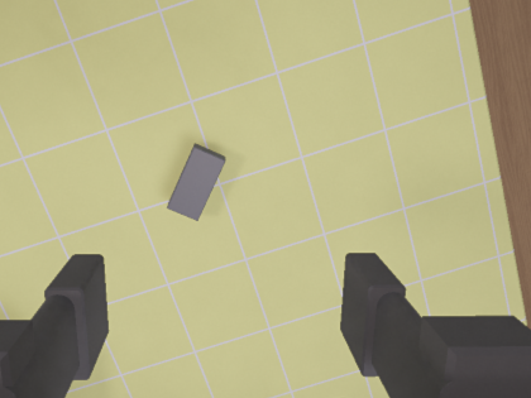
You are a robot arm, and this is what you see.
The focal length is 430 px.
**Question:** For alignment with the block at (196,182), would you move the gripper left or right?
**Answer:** left

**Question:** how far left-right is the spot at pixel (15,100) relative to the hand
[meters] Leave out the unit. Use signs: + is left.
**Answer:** +0.110

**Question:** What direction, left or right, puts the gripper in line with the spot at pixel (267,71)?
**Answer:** right

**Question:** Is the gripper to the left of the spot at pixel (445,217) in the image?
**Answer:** yes

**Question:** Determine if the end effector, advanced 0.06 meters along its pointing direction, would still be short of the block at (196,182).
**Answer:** yes

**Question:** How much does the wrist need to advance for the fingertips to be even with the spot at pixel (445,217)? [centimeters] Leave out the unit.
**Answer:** 13.1

